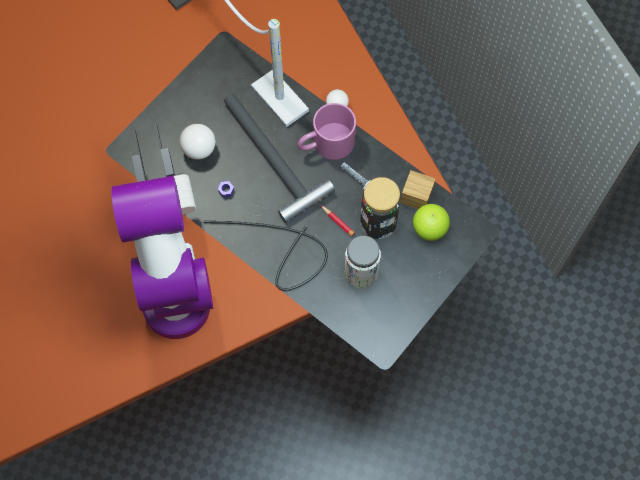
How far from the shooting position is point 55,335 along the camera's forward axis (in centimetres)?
191.0

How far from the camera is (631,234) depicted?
8.711 ft

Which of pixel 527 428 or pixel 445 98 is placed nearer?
pixel 527 428

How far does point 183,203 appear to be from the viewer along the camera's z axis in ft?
6.143

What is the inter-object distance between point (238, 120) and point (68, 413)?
626mm

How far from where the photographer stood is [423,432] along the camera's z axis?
2.480 meters

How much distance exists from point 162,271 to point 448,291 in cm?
52.9

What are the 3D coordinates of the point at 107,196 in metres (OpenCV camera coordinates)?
(-0.397, -0.081, 2.007)

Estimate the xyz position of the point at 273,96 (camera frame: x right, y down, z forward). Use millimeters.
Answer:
(-89, -276, 2065)

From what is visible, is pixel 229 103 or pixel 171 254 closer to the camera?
pixel 171 254

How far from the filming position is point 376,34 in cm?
286.4

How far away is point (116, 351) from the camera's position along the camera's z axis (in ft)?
6.231

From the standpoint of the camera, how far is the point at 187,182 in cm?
188.8

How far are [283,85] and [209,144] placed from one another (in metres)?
0.180

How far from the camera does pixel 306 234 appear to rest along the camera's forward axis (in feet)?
6.471

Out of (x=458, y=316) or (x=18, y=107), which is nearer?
(x=18, y=107)

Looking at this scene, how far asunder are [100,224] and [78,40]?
1.312 feet
